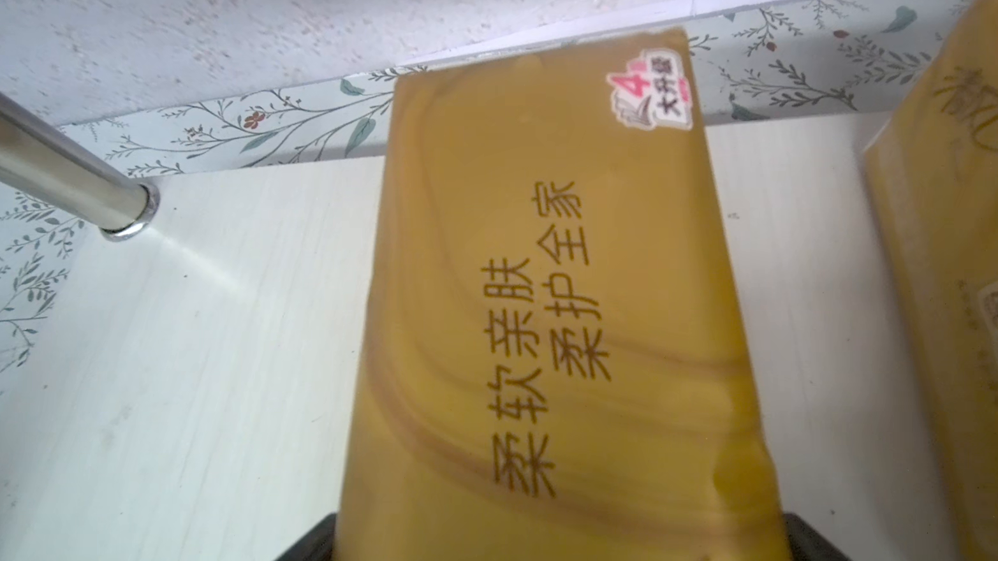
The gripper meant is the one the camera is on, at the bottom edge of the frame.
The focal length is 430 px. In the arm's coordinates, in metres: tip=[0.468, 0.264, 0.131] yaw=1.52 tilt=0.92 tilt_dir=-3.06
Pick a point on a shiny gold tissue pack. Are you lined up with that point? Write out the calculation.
Shiny gold tissue pack: pixel (551, 319)
Where the gripper would land if lowered straight down: (587, 534)
Offset right in the image: about 0.003 m
Offset up in the image: about 0.037 m
Image right, in the arm's axes = (cos(yaw), sin(yaw)) = (cos(1.52), sin(1.52)) = (0.051, 0.999)
Image up, in the arm's axes = (-sin(yaw), cos(yaw)) = (-0.999, 0.051)
Move = offset right * image right + offset up * image up = 0.003 * (0.051, 0.999) + 0.037 * (-0.999, 0.051) = (-0.037, 0.005) m
Goal = tip + move = (0.468, 0.264) + (-0.037, 0.005) = (0.431, 0.269) m
Length of the move = sqrt((-0.037)^2 + 0.005^2) = 0.037 m
Lined up (within 0.02 m)? 0.037 >= 0.02, so no
